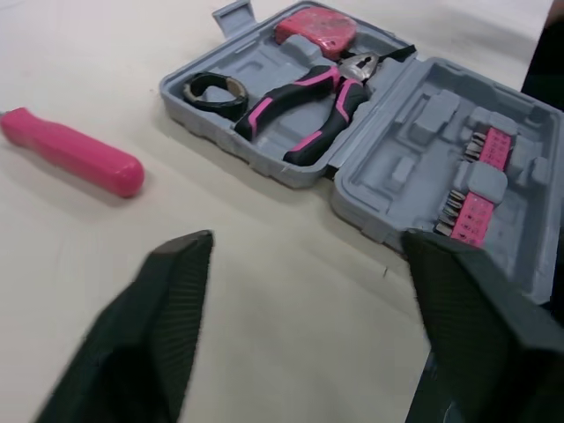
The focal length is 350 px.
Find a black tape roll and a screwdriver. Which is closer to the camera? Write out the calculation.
Black tape roll: pixel (198, 83), depth ≈ 22.9 cm
Screwdriver: pixel (102, 165), depth ≈ 17.5 cm
Compare the depths: 17.5 < 22.9
Closer: screwdriver
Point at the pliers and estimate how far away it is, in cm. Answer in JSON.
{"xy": [345, 79], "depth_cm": 25.5}
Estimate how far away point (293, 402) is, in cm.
15.1
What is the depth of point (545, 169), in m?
0.235
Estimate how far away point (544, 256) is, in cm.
18.9
